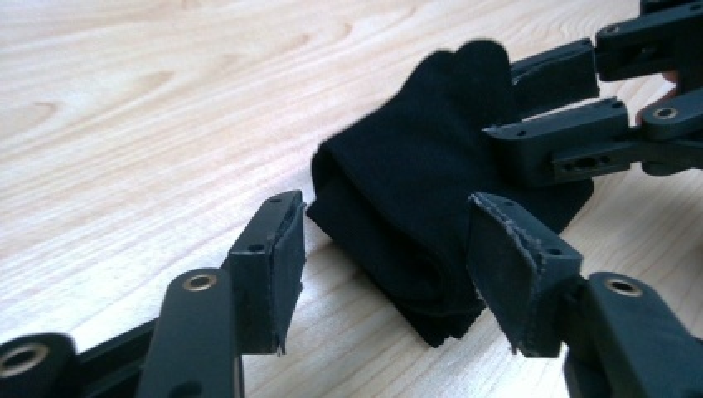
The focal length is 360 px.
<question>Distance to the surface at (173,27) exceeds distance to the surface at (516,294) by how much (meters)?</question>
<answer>0.127 meters</answer>
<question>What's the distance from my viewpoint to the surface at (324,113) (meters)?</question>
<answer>0.180 meters</answer>
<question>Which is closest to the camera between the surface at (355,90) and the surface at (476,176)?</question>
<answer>the surface at (476,176)</answer>
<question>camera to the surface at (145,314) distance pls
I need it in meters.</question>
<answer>0.111 meters</answer>
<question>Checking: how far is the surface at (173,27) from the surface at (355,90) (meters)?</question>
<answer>0.108 meters</answer>
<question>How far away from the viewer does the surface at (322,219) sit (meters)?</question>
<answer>0.115 meters</answer>
